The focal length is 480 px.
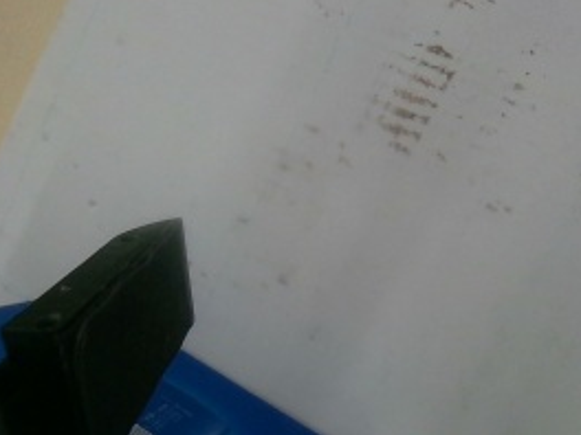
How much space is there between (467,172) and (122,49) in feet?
0.85

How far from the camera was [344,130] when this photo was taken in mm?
313

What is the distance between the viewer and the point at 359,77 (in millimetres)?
309

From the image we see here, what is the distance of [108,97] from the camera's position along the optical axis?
36.4 cm

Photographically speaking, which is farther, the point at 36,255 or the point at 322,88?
the point at 36,255

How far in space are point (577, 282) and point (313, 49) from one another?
0.23 meters

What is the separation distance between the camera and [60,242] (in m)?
0.38

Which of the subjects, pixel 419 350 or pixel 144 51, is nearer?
pixel 419 350

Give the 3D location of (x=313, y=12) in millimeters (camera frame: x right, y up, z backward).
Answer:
(16, 137, -316)

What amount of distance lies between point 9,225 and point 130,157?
116 mm

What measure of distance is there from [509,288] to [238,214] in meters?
0.18

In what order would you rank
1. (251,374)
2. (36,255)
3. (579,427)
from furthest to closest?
(36,255) → (251,374) → (579,427)

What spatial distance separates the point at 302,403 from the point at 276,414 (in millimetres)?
19

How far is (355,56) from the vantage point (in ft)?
1.01

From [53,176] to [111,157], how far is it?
5.1 cm

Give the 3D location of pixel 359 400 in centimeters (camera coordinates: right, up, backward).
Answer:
(4.7, -12.2, -31.6)

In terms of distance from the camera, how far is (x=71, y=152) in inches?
14.77

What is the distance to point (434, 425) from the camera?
0.992 feet

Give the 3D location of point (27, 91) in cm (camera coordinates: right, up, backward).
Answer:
(-19.7, 9.6, -38.4)

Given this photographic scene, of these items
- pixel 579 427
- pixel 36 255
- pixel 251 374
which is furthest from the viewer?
pixel 36 255

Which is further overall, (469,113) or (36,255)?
(36,255)

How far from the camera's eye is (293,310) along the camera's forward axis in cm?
32.7

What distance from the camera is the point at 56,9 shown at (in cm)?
37.8
